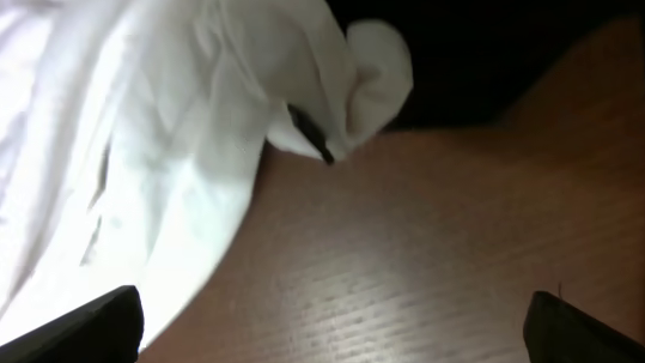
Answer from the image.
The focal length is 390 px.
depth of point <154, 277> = 16.4 centimetres.
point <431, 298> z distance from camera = 16.5 centimetres.
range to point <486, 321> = 16.2 centimetres.
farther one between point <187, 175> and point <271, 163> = Point <271, 163>.
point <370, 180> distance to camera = 16.3 centimetres.
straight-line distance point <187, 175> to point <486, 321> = 13.5 centimetres.
